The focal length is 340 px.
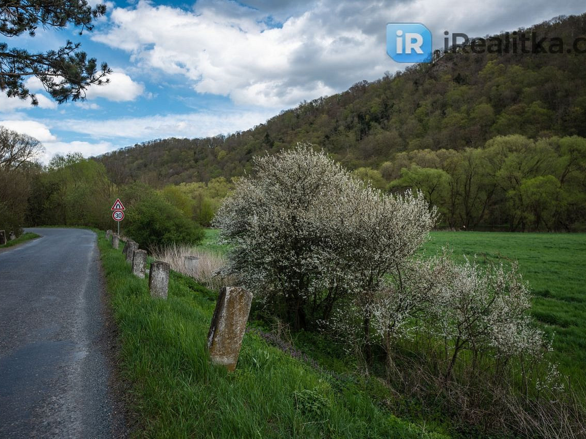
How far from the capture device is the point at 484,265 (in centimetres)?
1706

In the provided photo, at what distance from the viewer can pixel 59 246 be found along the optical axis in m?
19.8

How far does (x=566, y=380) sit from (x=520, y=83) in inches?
3339

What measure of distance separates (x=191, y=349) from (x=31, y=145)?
51.2 m

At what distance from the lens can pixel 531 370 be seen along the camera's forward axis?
590cm

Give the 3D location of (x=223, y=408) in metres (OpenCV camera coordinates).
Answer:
(-0.57, 1.57, 2.84)

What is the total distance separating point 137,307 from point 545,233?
1666 inches

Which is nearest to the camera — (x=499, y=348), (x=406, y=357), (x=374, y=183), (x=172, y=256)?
(x=499, y=348)

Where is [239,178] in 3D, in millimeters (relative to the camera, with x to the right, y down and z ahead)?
(-1851, -1412, 11945)

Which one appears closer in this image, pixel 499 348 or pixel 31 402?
pixel 31 402

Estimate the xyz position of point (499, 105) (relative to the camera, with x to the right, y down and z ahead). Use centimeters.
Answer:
(4393, -2439, 7235)

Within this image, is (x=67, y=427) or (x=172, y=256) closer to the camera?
(x=67, y=427)

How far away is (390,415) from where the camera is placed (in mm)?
3597

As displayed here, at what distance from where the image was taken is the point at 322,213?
8820 millimetres

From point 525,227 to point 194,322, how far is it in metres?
48.9

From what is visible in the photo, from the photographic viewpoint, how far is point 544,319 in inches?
399

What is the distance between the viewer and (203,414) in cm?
280

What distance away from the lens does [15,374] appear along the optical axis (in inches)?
157

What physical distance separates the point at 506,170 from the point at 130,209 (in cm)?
4425

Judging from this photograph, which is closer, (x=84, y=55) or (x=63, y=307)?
(x=63, y=307)

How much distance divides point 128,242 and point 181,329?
7.88m

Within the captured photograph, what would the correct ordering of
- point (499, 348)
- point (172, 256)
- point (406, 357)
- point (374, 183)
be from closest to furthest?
point (499, 348)
point (406, 357)
point (172, 256)
point (374, 183)

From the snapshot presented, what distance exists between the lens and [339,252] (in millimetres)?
8471
